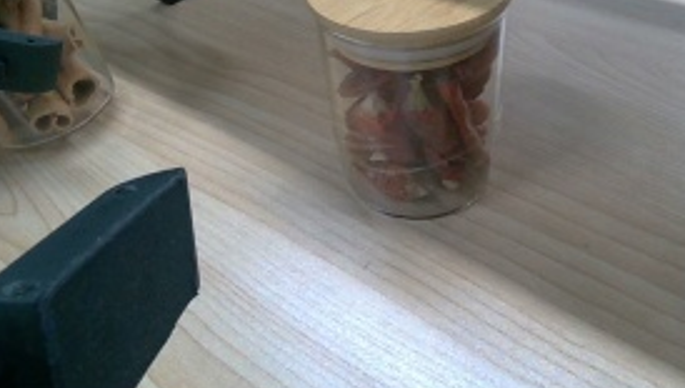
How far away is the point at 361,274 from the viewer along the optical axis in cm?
20.0

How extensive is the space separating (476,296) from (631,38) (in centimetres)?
19.1

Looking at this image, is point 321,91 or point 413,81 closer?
point 413,81

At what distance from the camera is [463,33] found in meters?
0.156

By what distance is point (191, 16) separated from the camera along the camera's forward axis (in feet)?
1.188

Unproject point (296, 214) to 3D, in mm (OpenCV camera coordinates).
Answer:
(-18, 8, 225)

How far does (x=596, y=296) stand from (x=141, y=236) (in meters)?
0.155

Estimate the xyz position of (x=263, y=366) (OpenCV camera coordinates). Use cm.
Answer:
(-2.5, 5.5, 18.1)

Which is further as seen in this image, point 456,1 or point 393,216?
point 393,216

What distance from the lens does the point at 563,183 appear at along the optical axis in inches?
8.49

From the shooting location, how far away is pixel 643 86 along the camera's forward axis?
0.252m

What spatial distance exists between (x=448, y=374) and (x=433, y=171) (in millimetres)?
70

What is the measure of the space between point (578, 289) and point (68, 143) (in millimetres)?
241

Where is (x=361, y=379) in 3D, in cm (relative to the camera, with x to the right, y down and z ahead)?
(0.6, 5.7, 17.3)

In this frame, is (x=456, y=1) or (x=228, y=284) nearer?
(x=456, y=1)

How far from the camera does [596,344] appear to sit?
168mm

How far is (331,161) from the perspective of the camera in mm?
244

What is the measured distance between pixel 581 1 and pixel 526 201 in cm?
17.6

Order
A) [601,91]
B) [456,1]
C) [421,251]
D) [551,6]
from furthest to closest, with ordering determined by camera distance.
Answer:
[551,6] → [601,91] → [421,251] → [456,1]

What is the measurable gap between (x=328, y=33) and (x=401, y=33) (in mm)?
27

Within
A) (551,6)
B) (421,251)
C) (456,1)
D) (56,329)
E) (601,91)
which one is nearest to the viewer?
(56,329)

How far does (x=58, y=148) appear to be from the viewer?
0.906 ft

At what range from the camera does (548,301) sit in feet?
0.594
